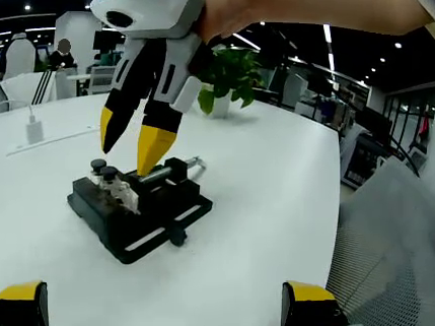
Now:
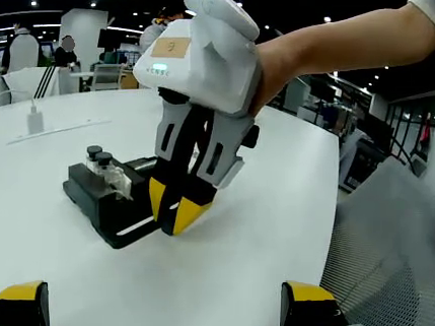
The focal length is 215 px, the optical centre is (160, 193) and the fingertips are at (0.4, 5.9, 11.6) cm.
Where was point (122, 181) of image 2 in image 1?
[128, 195]
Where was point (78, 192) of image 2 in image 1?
[84, 207]
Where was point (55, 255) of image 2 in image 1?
[60, 268]
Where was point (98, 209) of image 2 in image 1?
[106, 225]
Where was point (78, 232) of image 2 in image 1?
[85, 247]
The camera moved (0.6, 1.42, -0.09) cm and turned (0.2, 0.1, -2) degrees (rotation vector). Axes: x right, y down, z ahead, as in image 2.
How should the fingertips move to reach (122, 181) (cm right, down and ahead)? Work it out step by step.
Same point in image 1: (128, 195)
Lens distortion: small
With the camera's turn undone = (128, 195) rotated by (-0.2, -0.1, 2) degrees = (128, 195)
Parallax in y = 195 - 181 = 14 px
Pixels from centre = 195 - 193 = 2 px
Depth = (focal length * move down - pixels from centre * move ahead) / parallax = (215 * 1.42 - 2 * (-0.09)) / 14 = (305.3 - (-0.18)) / 14 = 305.48 / 14 = 21.8 cm
Right of the camera ≈ -4.0 cm
Down from the camera ≈ -1.3 cm
Offset = (right, down, depth) - fingertips = (-4.0, -1.3, 21.8) - (0.4, 5.9, 11.6) = (-4.4, -7.2, 10.2) cm
Is that point where the fingertips would close? no
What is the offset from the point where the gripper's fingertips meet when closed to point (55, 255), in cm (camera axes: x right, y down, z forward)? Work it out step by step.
Same point in image 1: (60, 268)
Lens distortion: too large to triangulate
Depth by eye ≈ 18.1 cm
Right of the camera ≈ -10.0 cm
Down from the camera ≈ 5.8 cm
Offset = (right, down, depth) - fingertips = (-10.0, 5.8, 18.1) - (0.4, 5.9, 11.6) = (-10.4, -0.1, 6.5) cm
Is that point where the fingertips would close? no
